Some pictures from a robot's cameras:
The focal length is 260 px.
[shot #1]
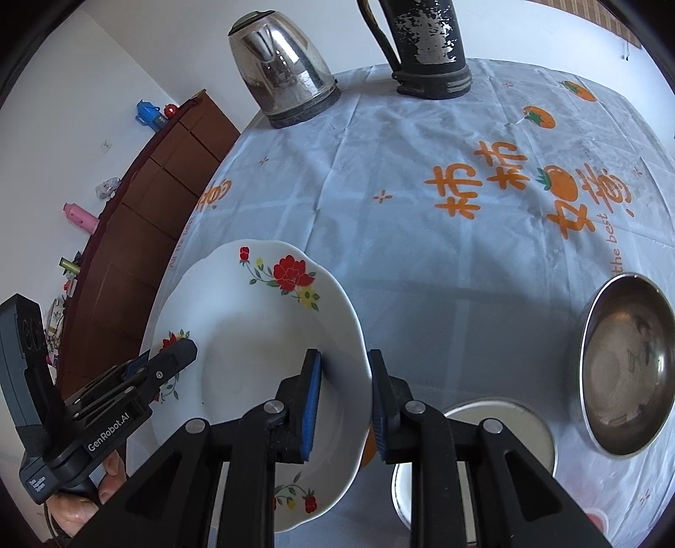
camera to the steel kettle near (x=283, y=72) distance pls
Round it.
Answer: 32 cm
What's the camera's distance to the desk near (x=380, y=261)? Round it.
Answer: 24 cm
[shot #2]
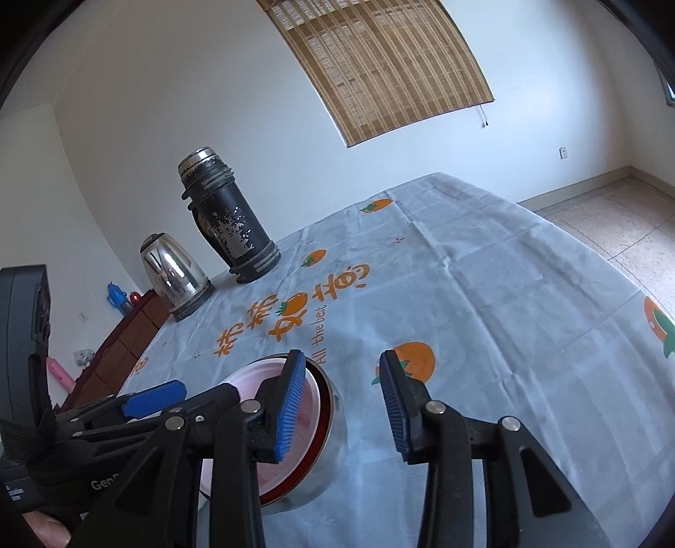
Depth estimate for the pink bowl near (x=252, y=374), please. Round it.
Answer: 20 cm
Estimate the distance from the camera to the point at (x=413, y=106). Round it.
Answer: 138 cm
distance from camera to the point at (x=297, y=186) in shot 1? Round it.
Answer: 33 cm
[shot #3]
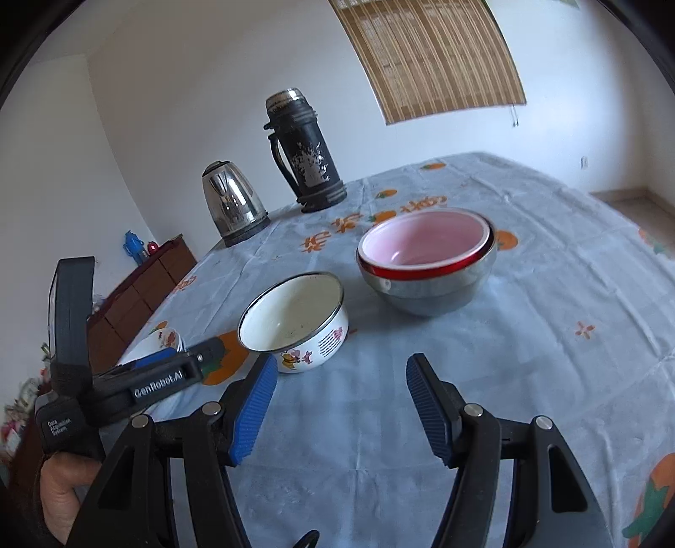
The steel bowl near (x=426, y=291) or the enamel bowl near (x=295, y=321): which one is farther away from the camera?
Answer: The enamel bowl
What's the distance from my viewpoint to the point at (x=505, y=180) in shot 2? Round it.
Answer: 155 cm
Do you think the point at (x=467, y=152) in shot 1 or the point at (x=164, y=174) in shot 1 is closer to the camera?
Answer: The point at (x=467, y=152) in shot 1
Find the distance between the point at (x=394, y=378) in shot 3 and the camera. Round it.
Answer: 19 cm
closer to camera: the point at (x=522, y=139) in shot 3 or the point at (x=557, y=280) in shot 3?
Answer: The point at (x=557, y=280) in shot 3
